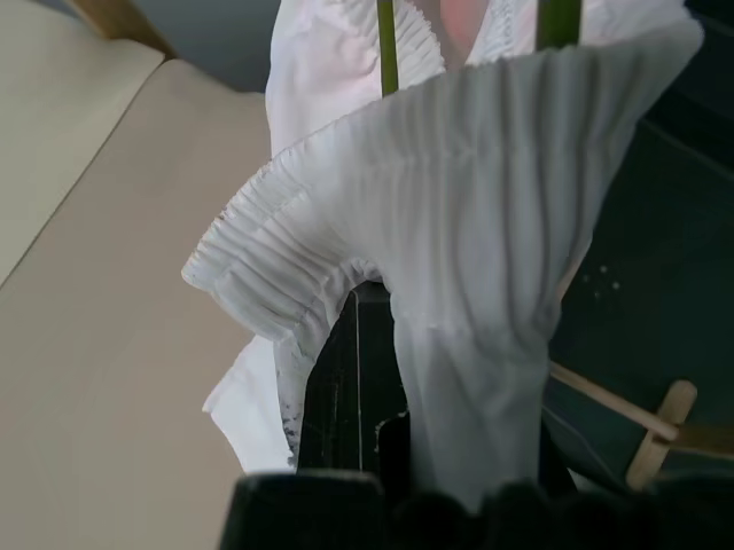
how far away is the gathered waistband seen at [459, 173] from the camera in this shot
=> 2.7 inches
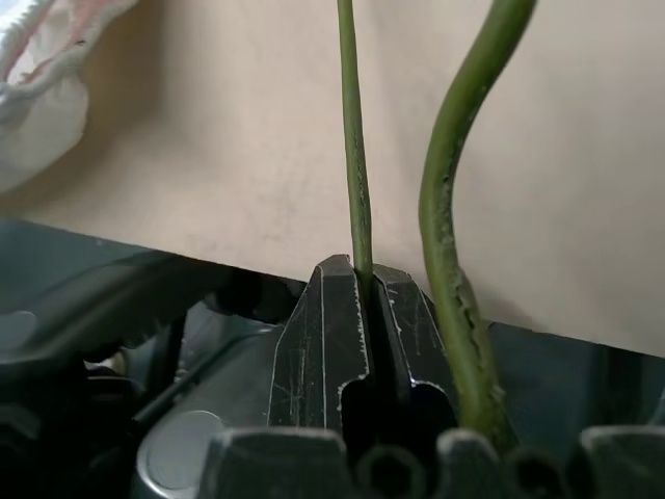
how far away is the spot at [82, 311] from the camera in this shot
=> 14.2 inches
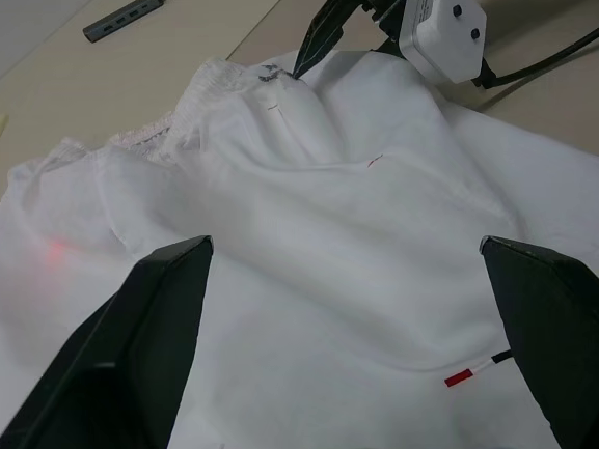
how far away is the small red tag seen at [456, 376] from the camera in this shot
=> 7.0 inches
